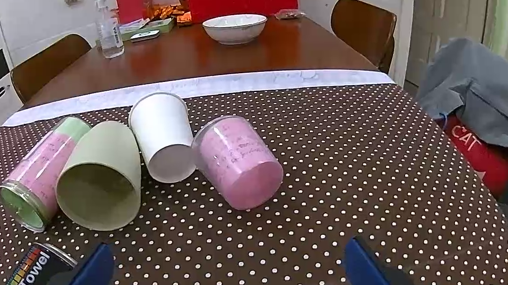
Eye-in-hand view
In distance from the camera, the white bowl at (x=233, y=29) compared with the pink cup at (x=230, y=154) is farther.
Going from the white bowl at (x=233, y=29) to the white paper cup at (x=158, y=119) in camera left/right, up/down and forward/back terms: 8.3 cm to the left, 27.1 cm down and 34.5 cm back.
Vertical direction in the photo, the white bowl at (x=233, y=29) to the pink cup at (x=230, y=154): down.
